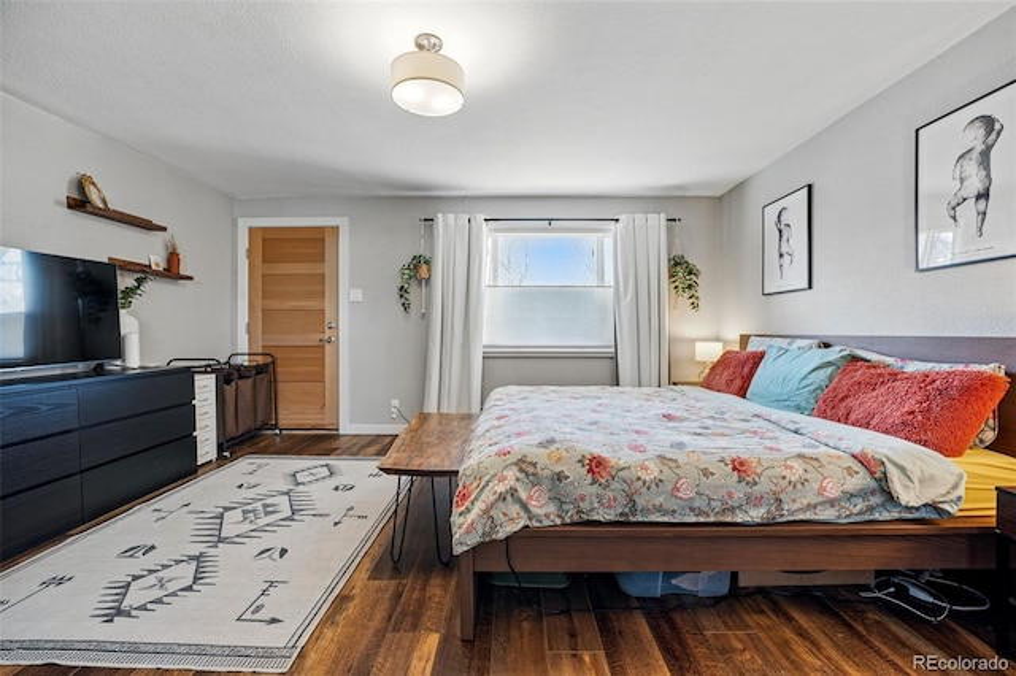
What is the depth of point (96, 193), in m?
2.916
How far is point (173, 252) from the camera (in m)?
3.635
